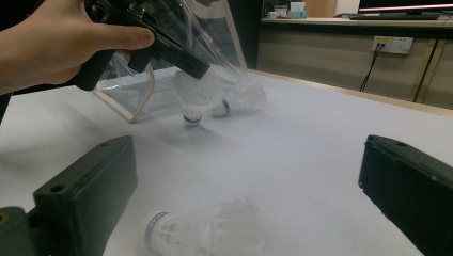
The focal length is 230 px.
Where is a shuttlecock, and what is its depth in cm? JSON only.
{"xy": [217, 230], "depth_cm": 17.1}
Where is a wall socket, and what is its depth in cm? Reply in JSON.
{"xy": [396, 45], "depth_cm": 118.0}
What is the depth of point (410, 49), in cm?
115.9
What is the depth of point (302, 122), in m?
0.331
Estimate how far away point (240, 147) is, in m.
0.275
